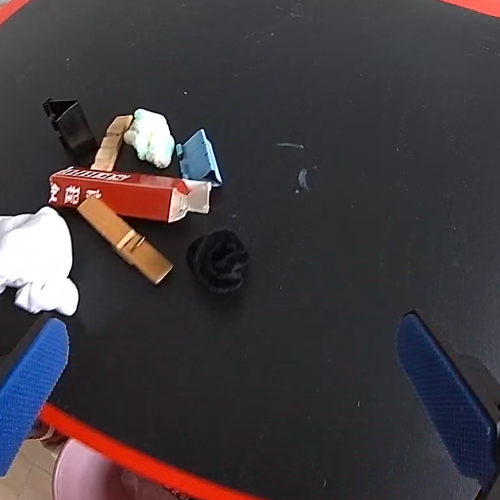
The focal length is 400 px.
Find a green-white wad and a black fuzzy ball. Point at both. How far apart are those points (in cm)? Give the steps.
Green-white wad: pixel (152, 136), depth ≈ 22.1 cm
Black fuzzy ball: pixel (220, 261), depth ≈ 17.1 cm
Gap in the image plane ≈ 7.5 cm
Depth gap = 22.1 - 17.1 = 5.0 cm
Straight-line distance = √(gap in the image plane² + depth gap²) = √(7.5² + 5.0²) = 9.0 cm
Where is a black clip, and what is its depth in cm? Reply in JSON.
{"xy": [68, 127], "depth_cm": 21.5}
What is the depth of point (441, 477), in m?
0.12
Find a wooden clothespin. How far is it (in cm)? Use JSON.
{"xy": [126, 242], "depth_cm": 19.0}
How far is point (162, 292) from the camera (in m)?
0.18
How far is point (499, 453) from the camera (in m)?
0.05
